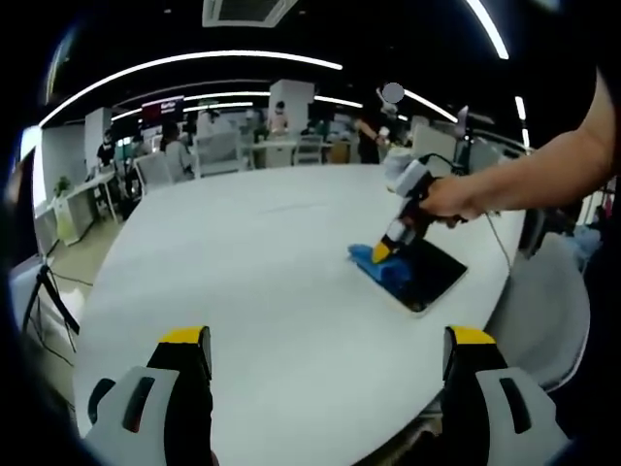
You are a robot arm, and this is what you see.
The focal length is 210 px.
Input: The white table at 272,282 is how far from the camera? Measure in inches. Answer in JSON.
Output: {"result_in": 13.4}
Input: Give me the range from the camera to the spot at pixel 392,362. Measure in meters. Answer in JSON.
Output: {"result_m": 0.216}
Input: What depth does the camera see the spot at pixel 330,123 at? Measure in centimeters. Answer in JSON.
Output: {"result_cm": 432.8}
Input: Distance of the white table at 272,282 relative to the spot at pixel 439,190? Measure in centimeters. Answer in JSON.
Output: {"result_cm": 31.0}
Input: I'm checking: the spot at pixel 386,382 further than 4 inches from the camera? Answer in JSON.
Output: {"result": true}
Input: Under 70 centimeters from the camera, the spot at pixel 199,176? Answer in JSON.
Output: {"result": false}
